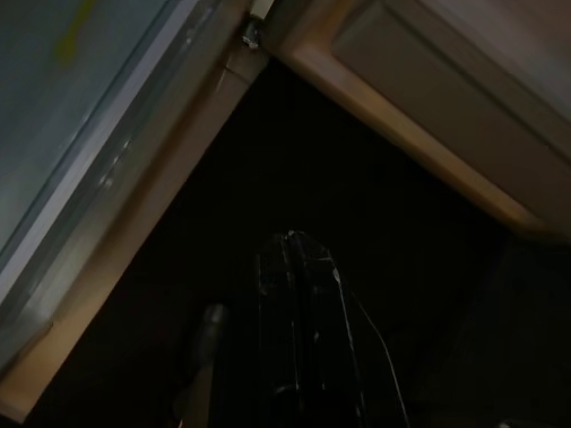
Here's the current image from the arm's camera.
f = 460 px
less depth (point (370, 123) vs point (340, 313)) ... point (340, 313)
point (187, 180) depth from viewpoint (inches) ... 27
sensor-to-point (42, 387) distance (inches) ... 26
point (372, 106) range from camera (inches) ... 27
